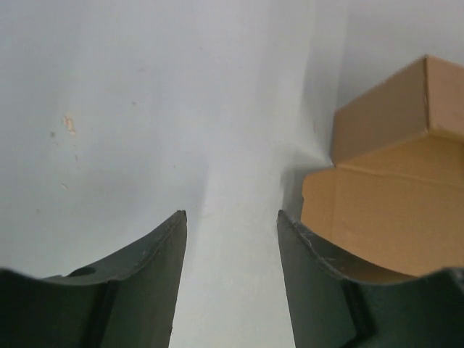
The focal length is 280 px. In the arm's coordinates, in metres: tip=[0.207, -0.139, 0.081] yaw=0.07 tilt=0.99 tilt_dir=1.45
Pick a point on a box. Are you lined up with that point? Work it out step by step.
Box: at (388, 203)
Where the gripper would land if lowered straight down: (202, 204)
Gap right in the image ≈ 0.173 m
Gap up in the image ≈ -0.002 m
Image right, in the arm's axes = (cos(yaw), sin(yaw)) = (cos(0.07), sin(0.07)) = (0.998, 0.070)
Image up, in the arm's axes = (-sin(yaw), cos(yaw)) = (-0.070, 0.998)
Move = gap right * image right + gap up * image up = 0.173 * (0.998, 0.070) + (-0.002) * (-0.070, 0.998) = (0.173, 0.010) m
Target = tip + move = (0.207, -0.139) + (0.173, 0.010) = (0.380, -0.129) m
Distance to move = sqrt(0.173^2 + 0.010^2) = 0.173 m
Lined up (within 0.02 m)? 0.173 >= 0.02, so no
